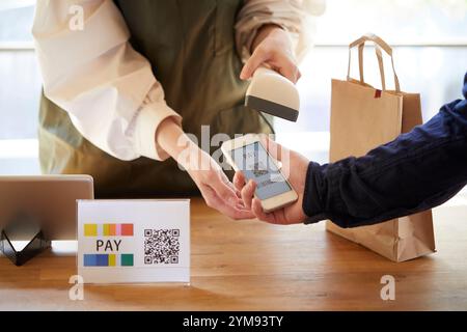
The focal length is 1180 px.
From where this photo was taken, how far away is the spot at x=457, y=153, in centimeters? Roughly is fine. 177 centimetres
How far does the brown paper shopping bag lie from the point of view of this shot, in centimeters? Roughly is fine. 200 centimetres
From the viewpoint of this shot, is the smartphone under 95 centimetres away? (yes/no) no
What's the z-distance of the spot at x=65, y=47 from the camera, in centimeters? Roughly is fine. 203 centimetres
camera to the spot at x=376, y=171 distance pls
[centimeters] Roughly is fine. 181 centimetres
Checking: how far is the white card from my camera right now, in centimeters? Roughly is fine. 185 centimetres
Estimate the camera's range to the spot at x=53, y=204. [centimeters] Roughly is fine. 197 centimetres
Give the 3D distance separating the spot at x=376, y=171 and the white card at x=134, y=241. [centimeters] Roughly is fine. 39 centimetres
